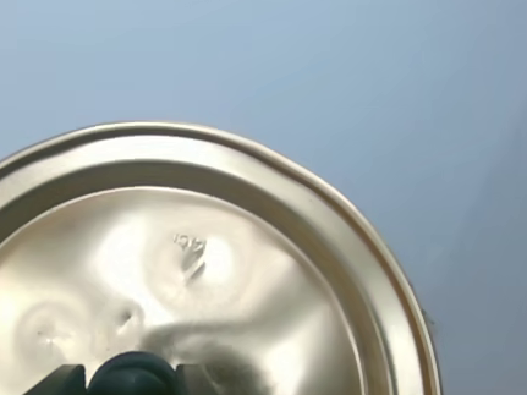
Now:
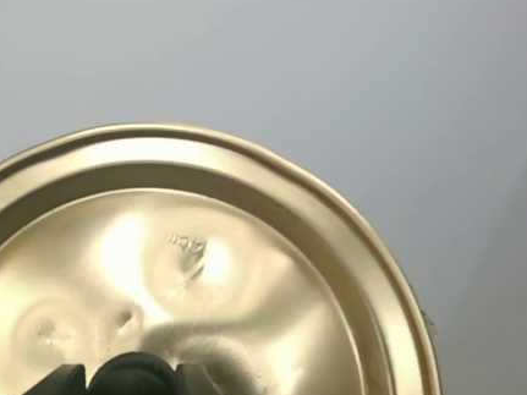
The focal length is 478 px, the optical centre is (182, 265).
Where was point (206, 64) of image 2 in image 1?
[191, 23]
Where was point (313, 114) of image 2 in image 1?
[304, 77]
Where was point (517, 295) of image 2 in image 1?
[509, 266]
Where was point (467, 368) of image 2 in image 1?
[458, 341]
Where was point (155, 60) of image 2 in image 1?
[137, 18]
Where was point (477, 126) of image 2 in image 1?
[472, 91]
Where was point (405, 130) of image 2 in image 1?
[398, 94]
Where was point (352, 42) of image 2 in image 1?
[345, 0]
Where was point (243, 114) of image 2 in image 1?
[231, 76]
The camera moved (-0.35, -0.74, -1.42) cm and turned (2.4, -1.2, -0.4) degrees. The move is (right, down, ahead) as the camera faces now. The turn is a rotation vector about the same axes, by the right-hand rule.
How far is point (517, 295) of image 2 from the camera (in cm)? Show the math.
Match in image 1: (509, 266)
Lens distortion: too large to triangulate
Depth ~ 47.4 cm
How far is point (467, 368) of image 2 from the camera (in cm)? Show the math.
Match in image 1: (458, 341)
Lens distortion: small
Without the rotation = (458, 341) rotated by (-2.4, 1.2, 0.4) degrees = (473, 365)
Shift in x = 473 - 467 = 6 px, too small to triangulate
Depth ~ 47.9 cm
